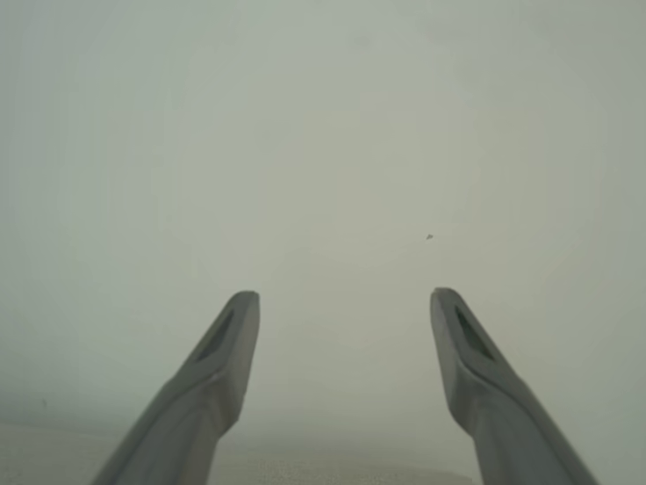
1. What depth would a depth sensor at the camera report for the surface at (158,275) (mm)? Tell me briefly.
About 470 millimetres from the camera.
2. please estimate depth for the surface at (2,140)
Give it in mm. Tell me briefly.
About 441 millimetres from the camera.
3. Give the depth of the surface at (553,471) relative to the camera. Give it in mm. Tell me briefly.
I'd estimate 58 millimetres.
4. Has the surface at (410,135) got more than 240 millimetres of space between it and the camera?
yes
